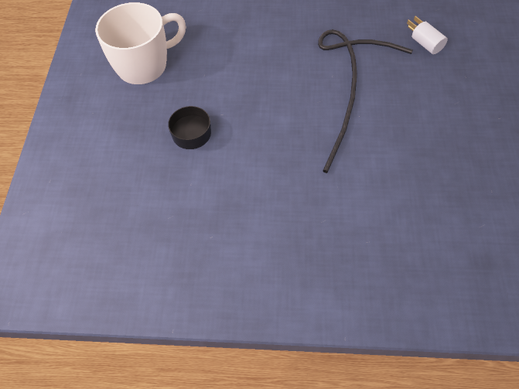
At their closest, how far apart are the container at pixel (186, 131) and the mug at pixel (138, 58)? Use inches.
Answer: 3.0
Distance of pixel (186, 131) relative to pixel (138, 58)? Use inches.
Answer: 4.4
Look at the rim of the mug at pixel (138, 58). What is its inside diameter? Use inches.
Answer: 3.2
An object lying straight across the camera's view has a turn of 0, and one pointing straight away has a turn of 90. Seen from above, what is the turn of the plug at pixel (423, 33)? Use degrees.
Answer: 55
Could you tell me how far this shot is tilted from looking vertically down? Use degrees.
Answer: 29
